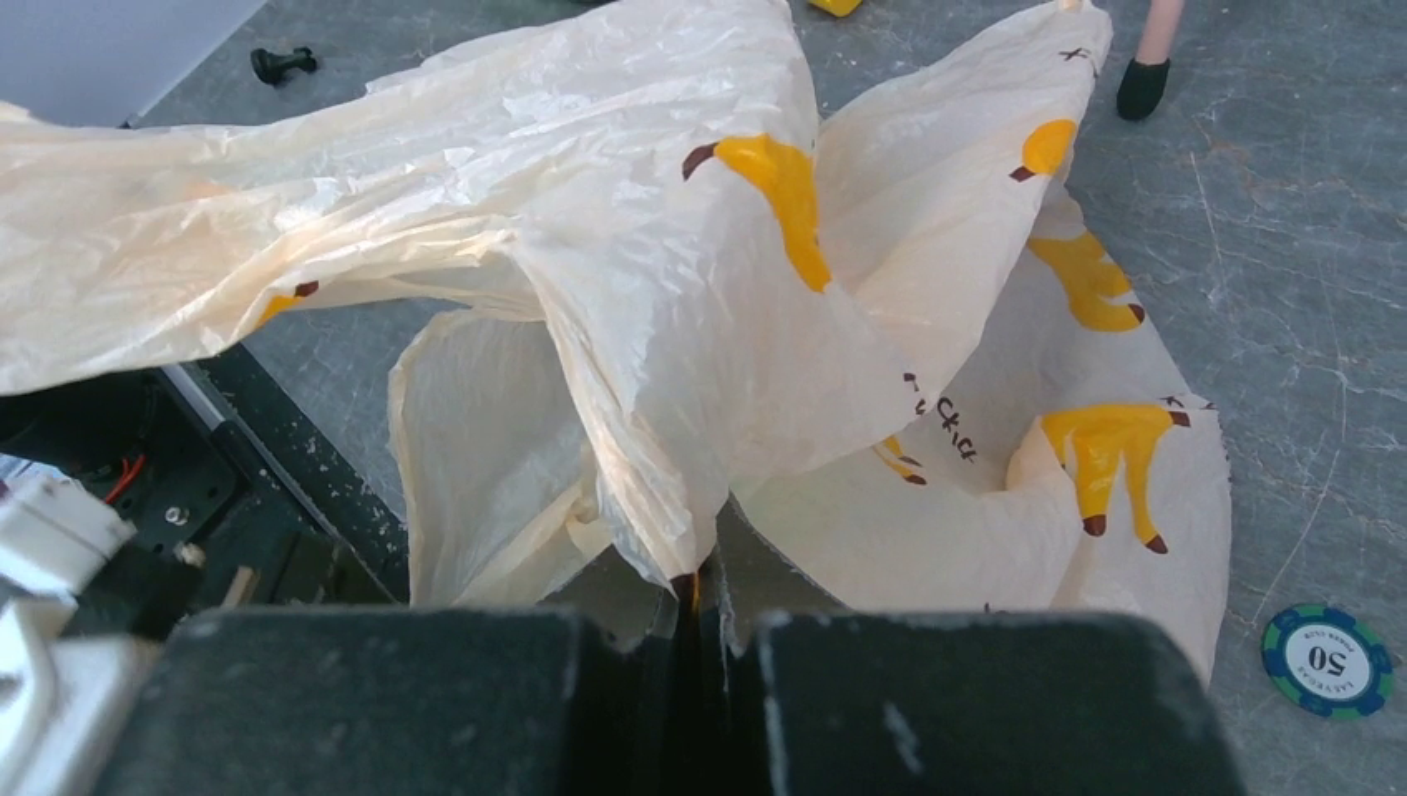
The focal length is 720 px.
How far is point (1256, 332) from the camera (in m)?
0.314
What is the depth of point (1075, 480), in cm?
26.3
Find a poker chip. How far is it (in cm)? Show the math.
Position in the image: (1326, 659)
Edge pixels: (1299, 706), (1355, 619)
Size in the image = sqrt((1355 - 1299)^2 + (706 - 619)^2) = 103 px
Actual size: about 4.0 cm
Depth = focal length * actual size / size in the image = 720 * 4.0 / 103 = 28.0 cm
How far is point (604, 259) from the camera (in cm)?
10.4
